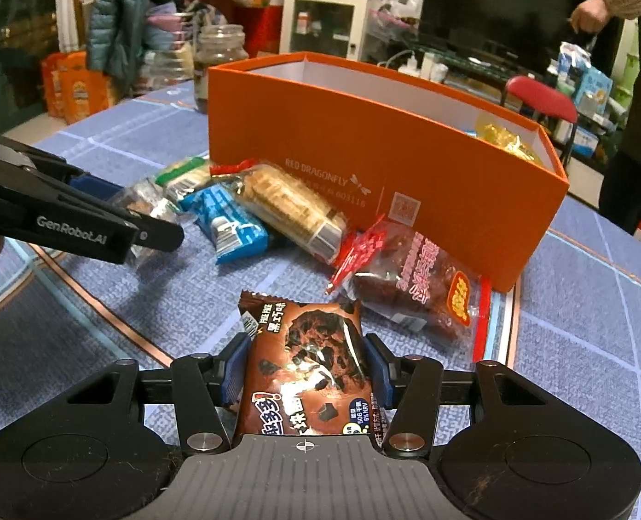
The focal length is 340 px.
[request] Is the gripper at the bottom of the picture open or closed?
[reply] The gripper is open, with its two jaws spread apart.
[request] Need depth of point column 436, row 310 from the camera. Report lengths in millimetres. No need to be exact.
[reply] Approx. 188mm
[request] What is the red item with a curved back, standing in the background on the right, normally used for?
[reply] It looks like a chair, which is normally used for sitting on.
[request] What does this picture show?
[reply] A black gripper reaches toward wrapped snacks lying in front of an orange box on a checked tablecloth, with a cluttered room behind.
